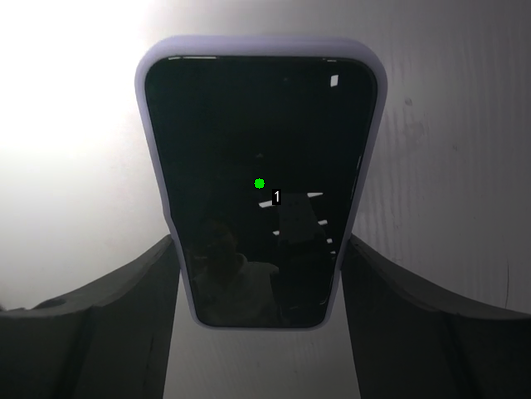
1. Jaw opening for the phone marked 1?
7.4 cm
